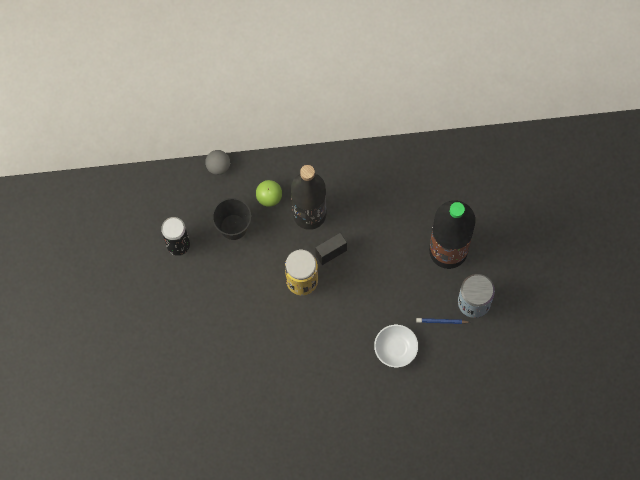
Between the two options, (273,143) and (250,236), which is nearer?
(250,236)

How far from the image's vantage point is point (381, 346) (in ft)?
13.071

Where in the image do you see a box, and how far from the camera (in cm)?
(331, 248), 398.7 cm

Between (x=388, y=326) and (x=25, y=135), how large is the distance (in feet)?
4.979

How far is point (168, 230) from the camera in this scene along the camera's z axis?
3.933 m

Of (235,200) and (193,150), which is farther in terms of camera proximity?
(193,150)

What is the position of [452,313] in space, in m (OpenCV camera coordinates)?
(0.297, 0.165, 4.012)

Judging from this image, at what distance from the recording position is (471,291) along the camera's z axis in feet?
12.834

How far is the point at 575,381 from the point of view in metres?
3.965

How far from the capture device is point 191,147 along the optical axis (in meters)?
5.017

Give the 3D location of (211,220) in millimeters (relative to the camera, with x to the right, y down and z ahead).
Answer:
(-247, -44, 4079)

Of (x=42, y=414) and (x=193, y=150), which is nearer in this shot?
(x=42, y=414)

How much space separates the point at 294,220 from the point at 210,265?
0.712 feet

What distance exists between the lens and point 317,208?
3933 mm

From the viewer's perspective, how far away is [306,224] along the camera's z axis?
13.232 feet

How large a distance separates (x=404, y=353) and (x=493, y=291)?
0.810 feet

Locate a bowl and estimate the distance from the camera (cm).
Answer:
(396, 346), 398.8 cm

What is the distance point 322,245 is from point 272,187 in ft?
0.593

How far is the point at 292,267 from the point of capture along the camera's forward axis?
3.899 metres
